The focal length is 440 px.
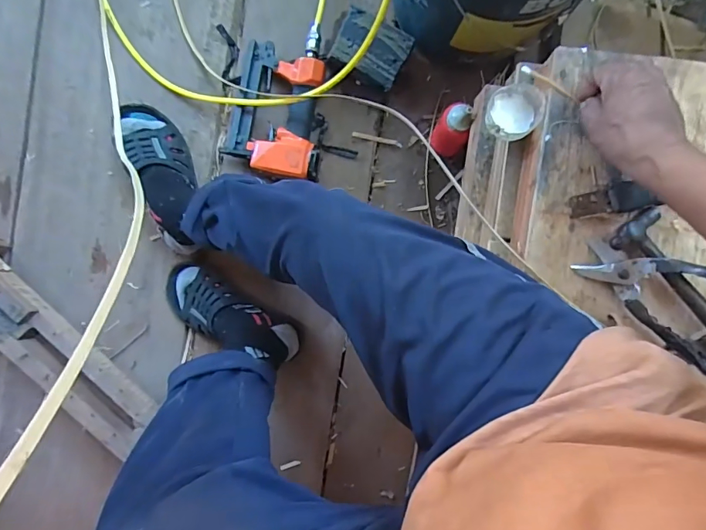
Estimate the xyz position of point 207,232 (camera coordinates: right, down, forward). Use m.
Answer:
(-0.200, -0.045, 0.611)

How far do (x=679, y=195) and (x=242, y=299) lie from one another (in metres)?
0.629

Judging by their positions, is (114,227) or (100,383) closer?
(100,383)

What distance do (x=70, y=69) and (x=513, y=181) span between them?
73.7 cm

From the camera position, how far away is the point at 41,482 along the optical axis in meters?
0.771

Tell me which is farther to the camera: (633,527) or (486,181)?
(486,181)

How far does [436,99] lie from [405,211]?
207 mm

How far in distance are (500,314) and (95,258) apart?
0.699m

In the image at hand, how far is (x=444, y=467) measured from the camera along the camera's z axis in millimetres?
329

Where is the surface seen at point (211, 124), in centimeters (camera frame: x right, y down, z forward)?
(-24.6, -24.4, 77.0)

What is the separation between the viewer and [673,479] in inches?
9.97

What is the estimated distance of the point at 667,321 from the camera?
45.5cm

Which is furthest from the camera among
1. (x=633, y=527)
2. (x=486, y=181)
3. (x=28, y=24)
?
(x=28, y=24)

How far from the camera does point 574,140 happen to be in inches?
17.73

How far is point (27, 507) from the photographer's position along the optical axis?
774 millimetres

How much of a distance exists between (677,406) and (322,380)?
548 mm

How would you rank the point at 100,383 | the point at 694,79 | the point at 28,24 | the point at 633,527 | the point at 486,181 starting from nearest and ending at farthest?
the point at 633,527
the point at 694,79
the point at 486,181
the point at 100,383
the point at 28,24

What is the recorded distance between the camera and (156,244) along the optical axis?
2.504 ft

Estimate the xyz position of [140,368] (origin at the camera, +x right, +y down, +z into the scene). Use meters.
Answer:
(-0.370, 0.179, 0.773)

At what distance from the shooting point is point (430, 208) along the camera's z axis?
0.788 metres

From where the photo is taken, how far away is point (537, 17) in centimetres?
57.4

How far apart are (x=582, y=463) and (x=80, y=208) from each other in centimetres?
81.3
